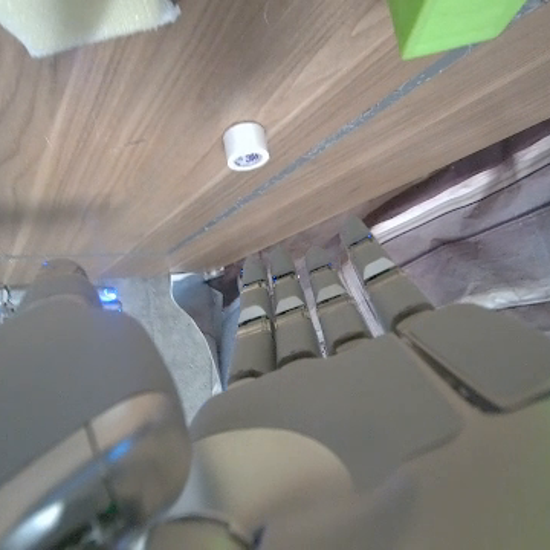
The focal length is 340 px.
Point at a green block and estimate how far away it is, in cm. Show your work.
Pixel: (440, 25)
Edges: (394, 29), (503, 29)
Span in pixels = 503 - 394 = 109 px
Real span ~ 5.7 cm
Distance from the camera = focal length * real span / span in pixels = 340 * 5.7 / 109 = 17.8 cm
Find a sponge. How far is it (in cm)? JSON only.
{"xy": [54, 25], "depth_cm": 17.7}
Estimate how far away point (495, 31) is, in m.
0.182
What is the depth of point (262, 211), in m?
0.573
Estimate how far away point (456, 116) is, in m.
0.385
